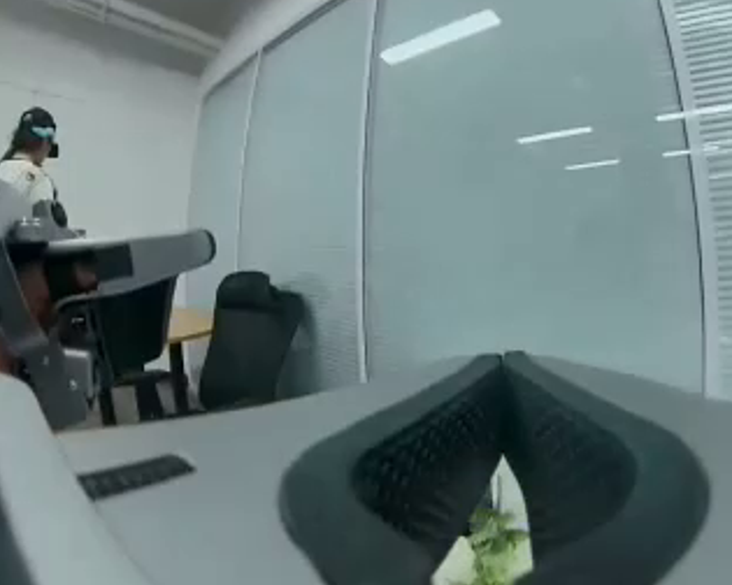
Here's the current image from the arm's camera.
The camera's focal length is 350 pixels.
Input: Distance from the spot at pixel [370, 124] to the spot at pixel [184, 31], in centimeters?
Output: 239.0
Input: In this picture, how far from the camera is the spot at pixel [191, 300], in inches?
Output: 118.7
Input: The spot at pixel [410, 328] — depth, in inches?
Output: 47.9
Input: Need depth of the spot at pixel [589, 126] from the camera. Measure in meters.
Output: 0.681
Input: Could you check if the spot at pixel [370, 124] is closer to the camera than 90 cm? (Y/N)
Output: N
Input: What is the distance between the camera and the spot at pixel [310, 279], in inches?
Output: 64.6
